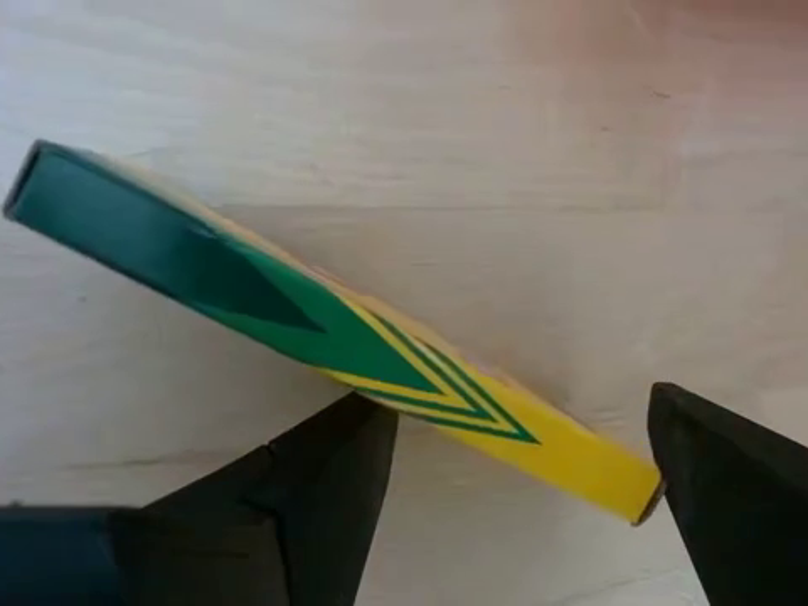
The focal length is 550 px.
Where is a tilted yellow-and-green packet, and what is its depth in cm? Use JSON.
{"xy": [330, 329], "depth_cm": 7.6}
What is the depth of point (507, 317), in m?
0.120
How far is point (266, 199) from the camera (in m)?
0.103
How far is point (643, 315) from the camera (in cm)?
13.1
